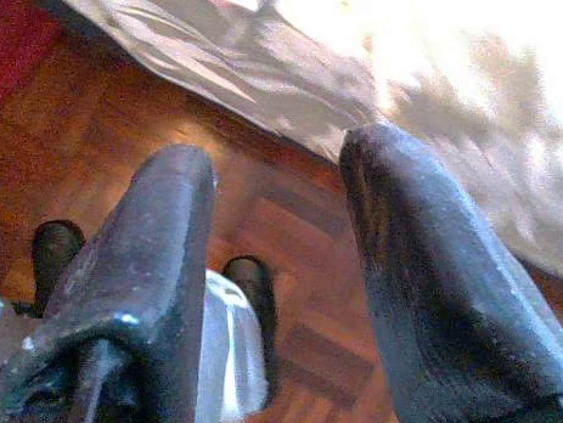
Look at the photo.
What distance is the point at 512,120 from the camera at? 315 mm
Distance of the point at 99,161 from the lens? 658 mm
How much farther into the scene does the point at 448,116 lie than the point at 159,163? 252 mm
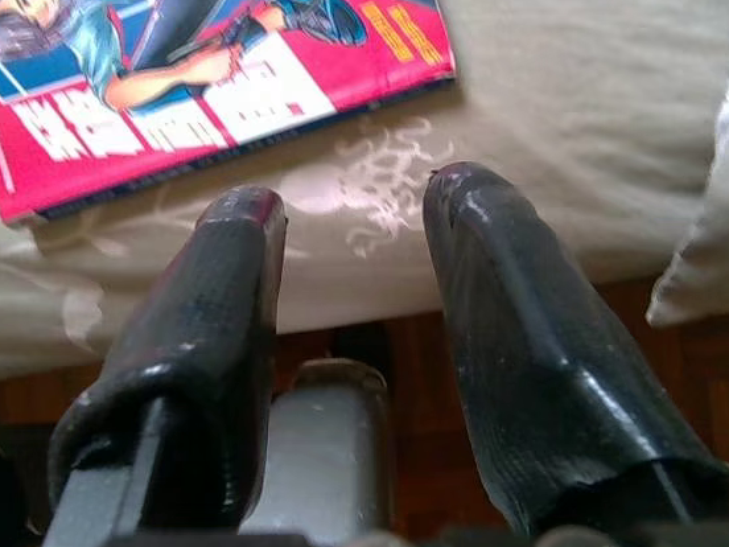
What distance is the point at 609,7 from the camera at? 210 mm
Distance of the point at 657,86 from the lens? 213 mm
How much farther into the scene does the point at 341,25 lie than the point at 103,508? 160 mm
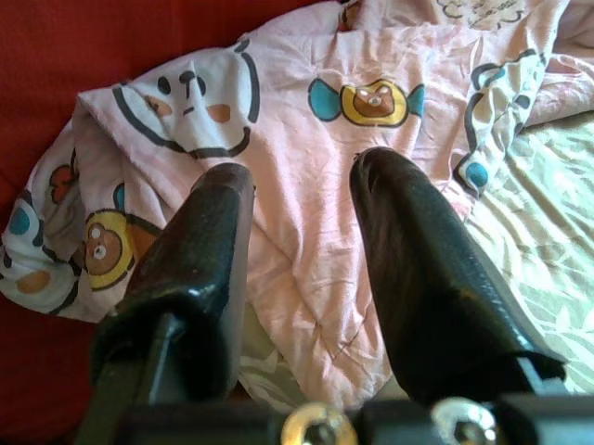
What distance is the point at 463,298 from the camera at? 72 mm
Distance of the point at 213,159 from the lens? 368 mm
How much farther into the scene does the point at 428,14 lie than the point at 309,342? 254 mm
